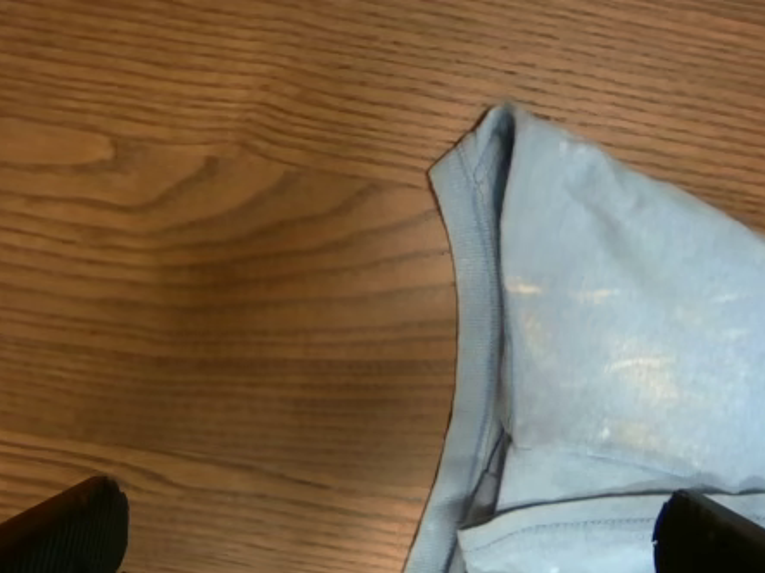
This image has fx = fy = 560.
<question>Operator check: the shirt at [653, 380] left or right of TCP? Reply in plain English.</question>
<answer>It's right for the shirt at [653, 380].</answer>
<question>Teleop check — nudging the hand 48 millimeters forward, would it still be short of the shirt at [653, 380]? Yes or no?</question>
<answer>yes</answer>
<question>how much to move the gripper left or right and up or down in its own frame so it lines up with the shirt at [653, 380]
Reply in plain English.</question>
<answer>Shift 100 millimeters right and 47 millimeters down.</answer>
